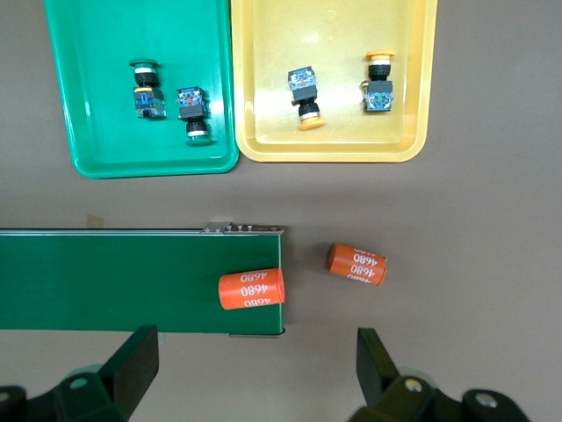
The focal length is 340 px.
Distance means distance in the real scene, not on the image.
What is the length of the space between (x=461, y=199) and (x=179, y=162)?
42.8 cm

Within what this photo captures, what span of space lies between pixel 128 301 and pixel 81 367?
232mm

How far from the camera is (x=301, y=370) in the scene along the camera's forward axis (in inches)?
22.97

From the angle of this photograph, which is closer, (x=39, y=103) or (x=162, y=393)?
(x=39, y=103)

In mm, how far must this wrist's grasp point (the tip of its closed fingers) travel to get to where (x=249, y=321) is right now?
348

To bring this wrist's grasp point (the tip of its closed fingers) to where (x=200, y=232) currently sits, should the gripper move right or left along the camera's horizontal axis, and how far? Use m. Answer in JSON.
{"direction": "left", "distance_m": 0.105}

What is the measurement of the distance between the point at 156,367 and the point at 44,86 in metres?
0.54

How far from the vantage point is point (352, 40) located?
0.47m

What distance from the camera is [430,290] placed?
1.772ft

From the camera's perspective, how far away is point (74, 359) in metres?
0.60

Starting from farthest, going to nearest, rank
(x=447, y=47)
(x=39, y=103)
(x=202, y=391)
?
(x=202, y=391), (x=39, y=103), (x=447, y=47)

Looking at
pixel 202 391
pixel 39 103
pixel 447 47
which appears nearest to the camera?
pixel 447 47

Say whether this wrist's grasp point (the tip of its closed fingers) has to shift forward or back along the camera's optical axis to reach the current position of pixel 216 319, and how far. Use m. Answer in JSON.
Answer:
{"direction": "forward", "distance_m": 0.332}

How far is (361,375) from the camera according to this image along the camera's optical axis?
140mm

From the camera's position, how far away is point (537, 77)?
1.529 ft

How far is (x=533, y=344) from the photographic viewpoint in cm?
54.9

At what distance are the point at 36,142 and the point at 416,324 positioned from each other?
673mm

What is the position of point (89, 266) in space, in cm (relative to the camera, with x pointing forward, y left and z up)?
(48.7, 28.0, -7.8)

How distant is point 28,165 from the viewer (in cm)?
53.5

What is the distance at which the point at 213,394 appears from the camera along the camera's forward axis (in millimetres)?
603

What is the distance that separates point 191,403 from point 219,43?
1.976 ft

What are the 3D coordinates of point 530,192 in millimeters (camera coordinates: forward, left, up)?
(499, -367, 29)

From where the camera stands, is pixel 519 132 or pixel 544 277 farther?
pixel 544 277

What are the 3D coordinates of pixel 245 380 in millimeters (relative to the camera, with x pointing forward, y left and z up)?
(593, 66, -294)

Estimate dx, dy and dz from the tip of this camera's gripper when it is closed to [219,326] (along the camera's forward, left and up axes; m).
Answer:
(0.334, 0.083, -0.107)

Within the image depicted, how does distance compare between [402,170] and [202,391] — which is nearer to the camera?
[402,170]
